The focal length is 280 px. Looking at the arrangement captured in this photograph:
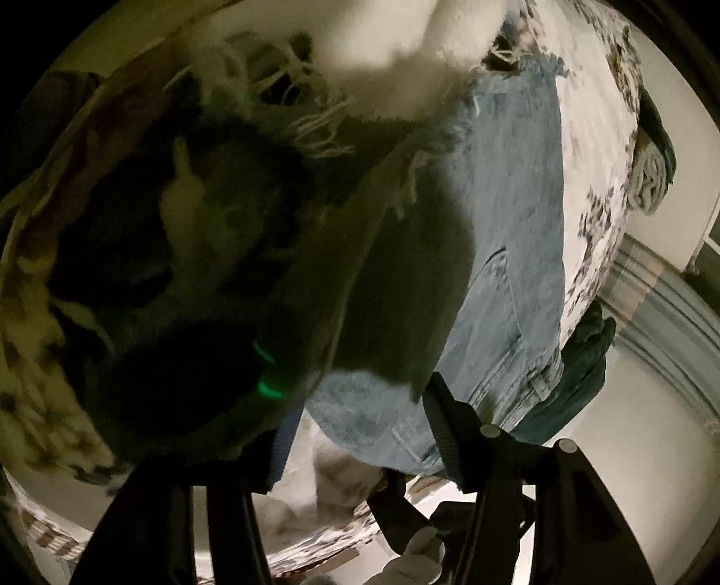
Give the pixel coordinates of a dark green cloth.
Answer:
(580,360)

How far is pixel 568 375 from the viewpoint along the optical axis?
1181mm

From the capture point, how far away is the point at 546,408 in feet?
4.003

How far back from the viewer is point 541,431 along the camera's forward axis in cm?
123.1

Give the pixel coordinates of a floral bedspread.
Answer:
[590, 149]
